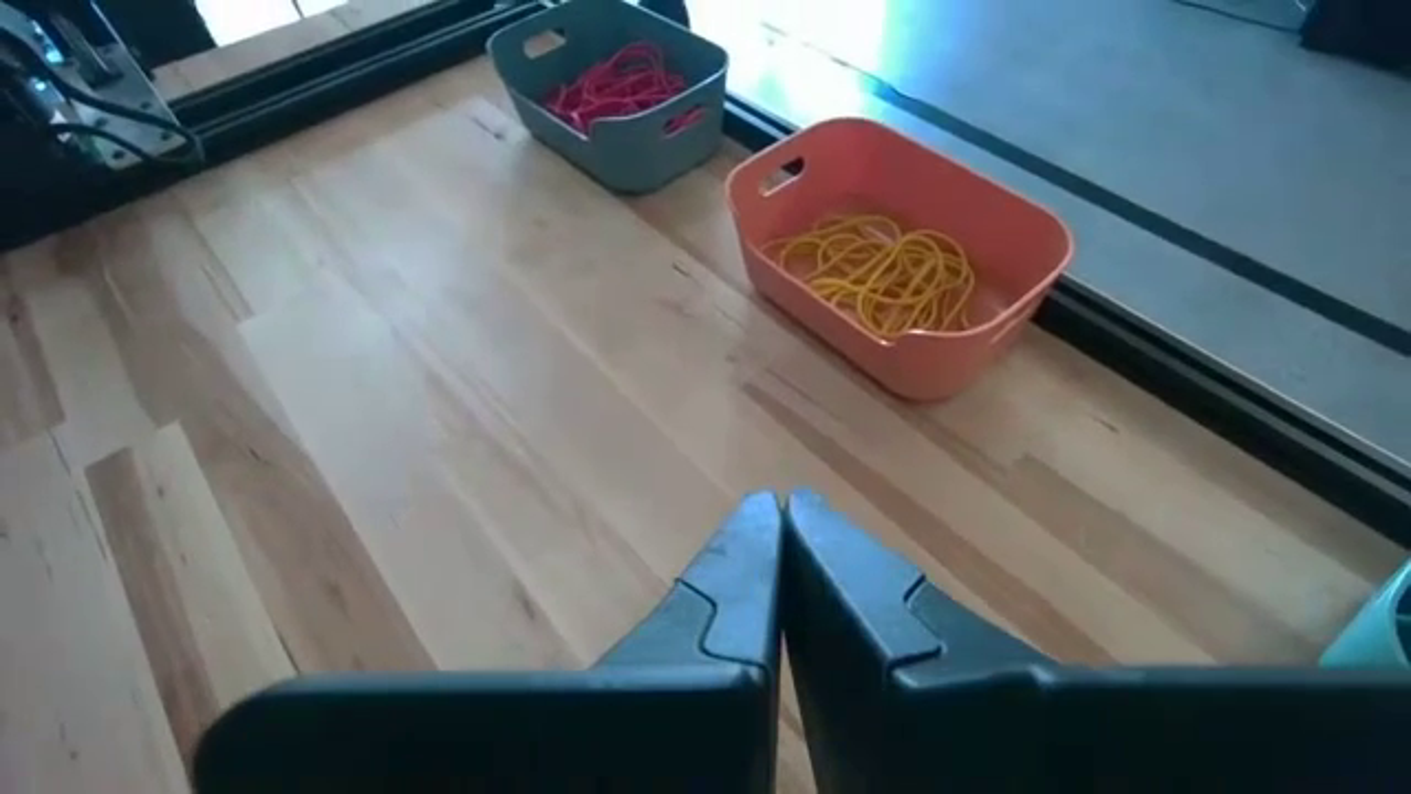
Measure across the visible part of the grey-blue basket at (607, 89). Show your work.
True span ≈ 13.2 cm
Edge pixels: (531, 133), (712, 42)
Span in the image = √((712 - 531)² + (133 - 42)²) = 203 px
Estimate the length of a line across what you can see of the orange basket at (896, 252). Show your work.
True span ≈ 11.3 cm
Edge pixels: (818, 334), (943, 158)
Span in the image = √((943 - 818)² + (334 - 158)²) = 216 px
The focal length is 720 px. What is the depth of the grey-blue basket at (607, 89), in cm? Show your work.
Depth = focal length × true span / span in the image = 720 × 13.2 / 203 = 46.8 cm
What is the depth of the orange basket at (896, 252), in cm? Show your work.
Depth = focal length × true span / span in the image = 720 × 11.3 / 216 = 37.7 cm
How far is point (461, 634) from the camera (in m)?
0.284
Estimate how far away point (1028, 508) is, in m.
0.304
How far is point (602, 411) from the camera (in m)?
0.349
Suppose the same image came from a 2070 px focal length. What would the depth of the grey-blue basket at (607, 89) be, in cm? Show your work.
Depth = focal length × true span / span in the image = 2070 × 13.2 / 203 = 134.6 cm
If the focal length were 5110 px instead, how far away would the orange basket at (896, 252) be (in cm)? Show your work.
Depth = focal length × true span / span in the image = 5110 × 11.3 / 216 = 267.3 cm
